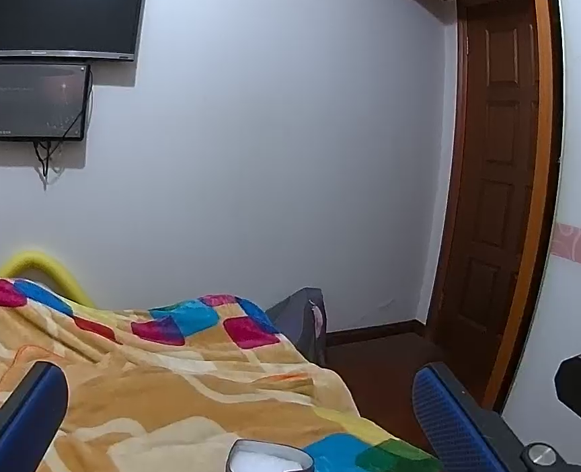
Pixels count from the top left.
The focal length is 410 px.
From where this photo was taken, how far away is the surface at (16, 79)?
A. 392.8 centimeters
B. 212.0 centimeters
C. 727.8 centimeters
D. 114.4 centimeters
D
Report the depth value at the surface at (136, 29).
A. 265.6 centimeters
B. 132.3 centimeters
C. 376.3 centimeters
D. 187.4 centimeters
B
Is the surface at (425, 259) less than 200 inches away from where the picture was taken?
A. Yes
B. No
A
